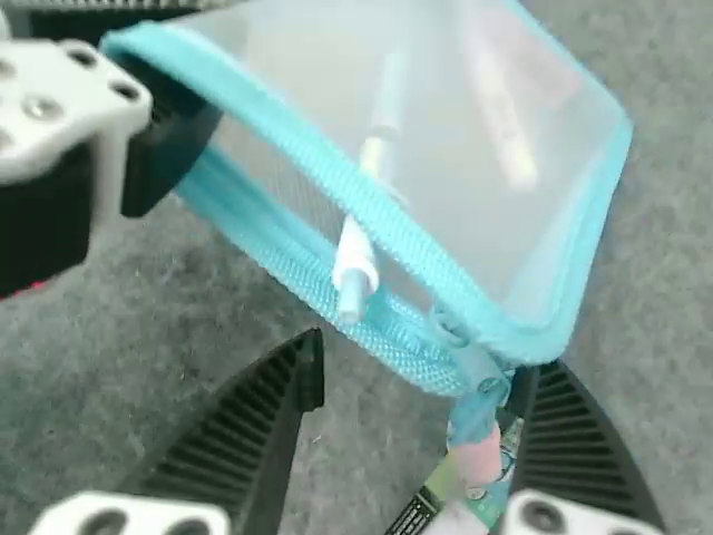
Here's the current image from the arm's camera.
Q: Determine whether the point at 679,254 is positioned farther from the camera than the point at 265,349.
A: Yes.
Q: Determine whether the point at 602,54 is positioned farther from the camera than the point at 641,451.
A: Yes.
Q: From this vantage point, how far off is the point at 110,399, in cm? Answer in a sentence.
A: In camera coordinates, the point at 110,399 has a depth of 21.1 cm.
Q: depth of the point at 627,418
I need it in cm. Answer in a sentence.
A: By my estimate, the point at 627,418 is 23.6 cm from the camera.
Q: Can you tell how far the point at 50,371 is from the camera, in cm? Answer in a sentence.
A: Seen from the camera, the point at 50,371 lies at a depth of 21.1 cm.
